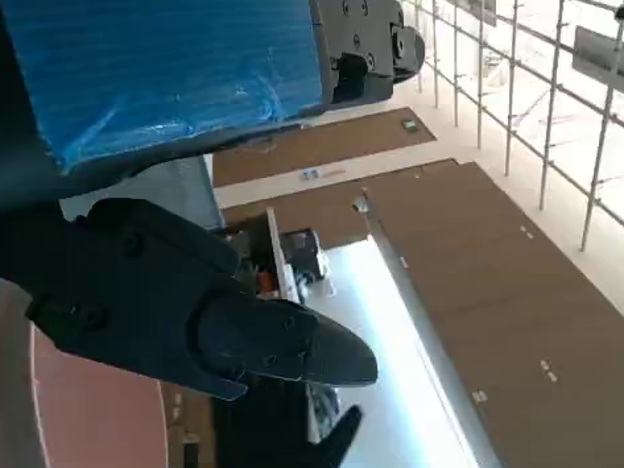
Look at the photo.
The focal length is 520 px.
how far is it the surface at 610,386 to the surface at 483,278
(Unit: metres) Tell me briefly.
I get 0.85 m.
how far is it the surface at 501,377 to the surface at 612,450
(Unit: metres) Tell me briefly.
I get 0.52 m.
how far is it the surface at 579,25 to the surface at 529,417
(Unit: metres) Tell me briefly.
I get 2.47 m.
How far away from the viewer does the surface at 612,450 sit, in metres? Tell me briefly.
About 2.01 m from the camera.
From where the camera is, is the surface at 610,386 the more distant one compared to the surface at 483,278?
No
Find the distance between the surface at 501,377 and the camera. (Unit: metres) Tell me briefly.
2.35 m.
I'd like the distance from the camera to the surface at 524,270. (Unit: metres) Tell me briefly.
I'd say 2.86 m.
